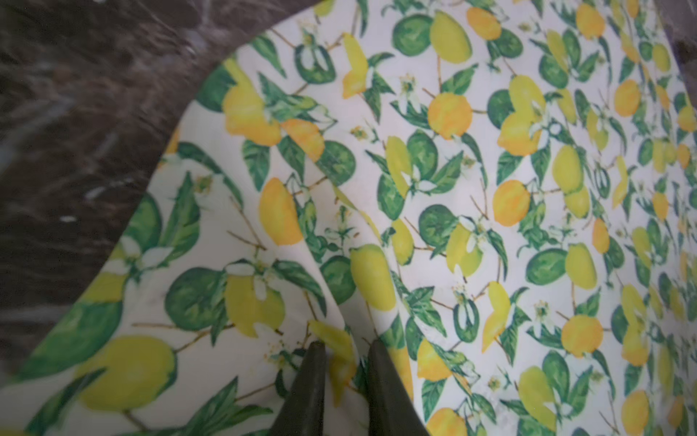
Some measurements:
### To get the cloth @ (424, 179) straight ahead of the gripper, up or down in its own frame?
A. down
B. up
B

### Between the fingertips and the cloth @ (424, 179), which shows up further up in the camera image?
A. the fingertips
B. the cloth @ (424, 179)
B

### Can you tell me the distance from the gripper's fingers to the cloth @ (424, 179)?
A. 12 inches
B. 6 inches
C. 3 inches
C

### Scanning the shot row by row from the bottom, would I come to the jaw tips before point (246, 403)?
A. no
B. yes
A

